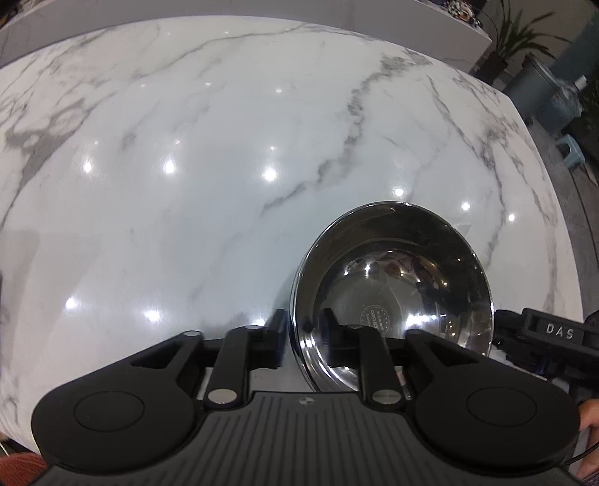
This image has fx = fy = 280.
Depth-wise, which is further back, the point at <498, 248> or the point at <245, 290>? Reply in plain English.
The point at <498, 248>, by depth.
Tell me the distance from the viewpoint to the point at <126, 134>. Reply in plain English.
Looks like 8.1 in.
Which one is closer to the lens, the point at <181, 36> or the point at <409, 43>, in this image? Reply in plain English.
It looks like the point at <181, 36> is nearer.
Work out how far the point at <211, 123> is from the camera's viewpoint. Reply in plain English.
I'd estimate 8.9 in.
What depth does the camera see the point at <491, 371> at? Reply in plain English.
It's 2.4 in away.
